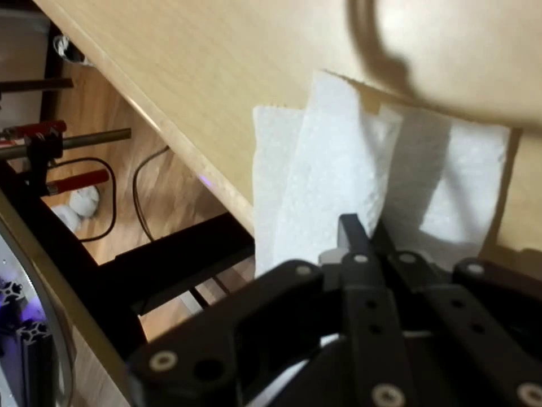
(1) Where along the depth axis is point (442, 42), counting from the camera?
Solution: 13.5 centimetres
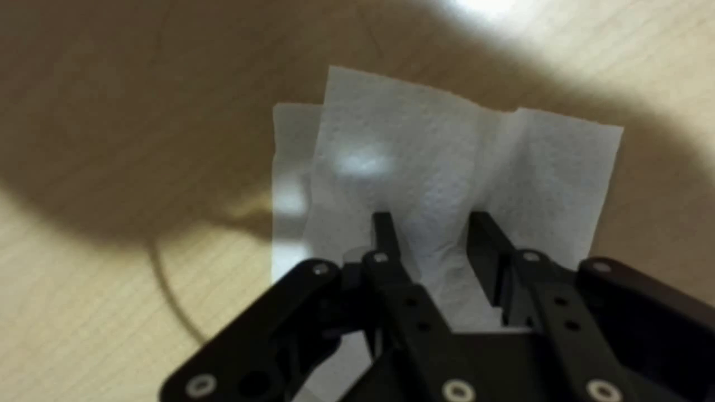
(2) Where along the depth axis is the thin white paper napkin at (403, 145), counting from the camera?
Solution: 16.7 centimetres
